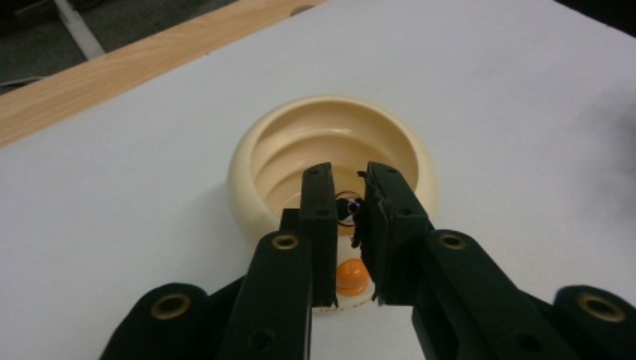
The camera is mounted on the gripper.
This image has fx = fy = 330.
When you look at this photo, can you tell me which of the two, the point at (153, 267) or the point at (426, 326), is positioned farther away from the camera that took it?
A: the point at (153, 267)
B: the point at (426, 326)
A: the point at (153, 267)
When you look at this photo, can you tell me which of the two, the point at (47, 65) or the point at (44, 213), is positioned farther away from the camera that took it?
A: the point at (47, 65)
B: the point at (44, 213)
A: the point at (47, 65)
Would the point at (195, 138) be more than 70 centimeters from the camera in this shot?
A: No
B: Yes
A: No
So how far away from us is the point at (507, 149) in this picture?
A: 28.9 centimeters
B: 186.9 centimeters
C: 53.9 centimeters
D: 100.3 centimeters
A: 28.9 centimeters
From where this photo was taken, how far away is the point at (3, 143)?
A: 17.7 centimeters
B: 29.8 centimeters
B: 29.8 centimeters
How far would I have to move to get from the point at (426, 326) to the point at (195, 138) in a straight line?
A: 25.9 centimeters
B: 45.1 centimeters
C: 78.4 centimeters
A: 25.9 centimeters
